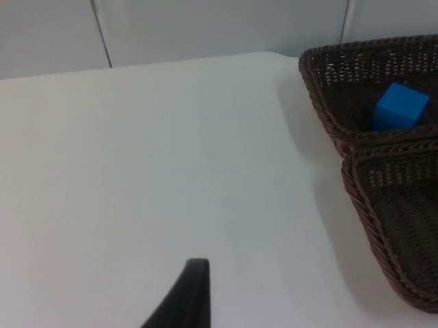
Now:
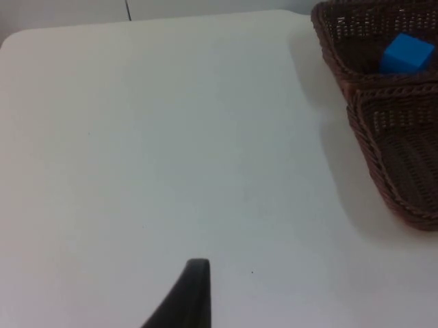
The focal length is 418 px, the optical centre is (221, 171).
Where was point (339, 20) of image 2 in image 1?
[327, 67]
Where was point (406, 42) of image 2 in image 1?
[399, 92]
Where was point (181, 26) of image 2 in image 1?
[164, 72]
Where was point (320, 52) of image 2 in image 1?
[309, 98]
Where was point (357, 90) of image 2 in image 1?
[351, 148]
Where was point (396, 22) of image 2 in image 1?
[387, 66]
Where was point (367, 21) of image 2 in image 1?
[357, 66]
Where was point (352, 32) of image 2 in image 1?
[342, 78]
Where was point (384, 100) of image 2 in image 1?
[380, 159]
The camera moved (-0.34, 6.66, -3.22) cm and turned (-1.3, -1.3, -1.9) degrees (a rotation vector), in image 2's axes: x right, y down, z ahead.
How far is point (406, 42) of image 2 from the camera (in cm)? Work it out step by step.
Match in image 1: (399, 92)
Lens distortion: small
Without the rotation = (399, 92) rotated by (1.3, 1.3, 1.9) degrees = (414, 87)
Parallax in y = 87 - 42 = 45 px
Pixels from centre = 87 - 171 = -84 px
Depth = (focal length * move down - pixels from centre * move ahead) / parallax = (418 * 6.66 - (-84) * (-3.22)) / 45 = (2783.88 - 270.48) / 45 = 2513.4 / 45 = 55.9 cm
